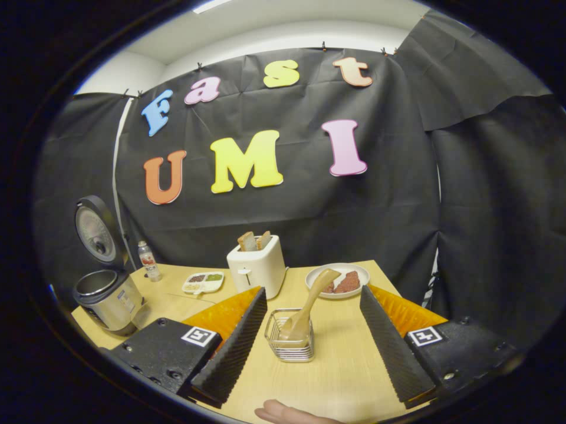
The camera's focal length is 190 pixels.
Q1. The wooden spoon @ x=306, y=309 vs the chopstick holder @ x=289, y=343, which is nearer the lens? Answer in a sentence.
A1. Pretty sure it's the chopstick holder.

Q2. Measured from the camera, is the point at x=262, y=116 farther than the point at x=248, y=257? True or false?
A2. True

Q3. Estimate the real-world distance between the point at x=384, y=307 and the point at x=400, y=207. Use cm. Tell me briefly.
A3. Roughly 79.7 centimeters.

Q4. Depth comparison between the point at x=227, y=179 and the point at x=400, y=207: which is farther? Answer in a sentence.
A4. That would be the point at x=227, y=179.

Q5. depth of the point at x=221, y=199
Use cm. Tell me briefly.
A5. About 86.3 centimeters from the camera.

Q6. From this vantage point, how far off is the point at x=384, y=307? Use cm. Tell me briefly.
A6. Looks like 9.5 centimeters.

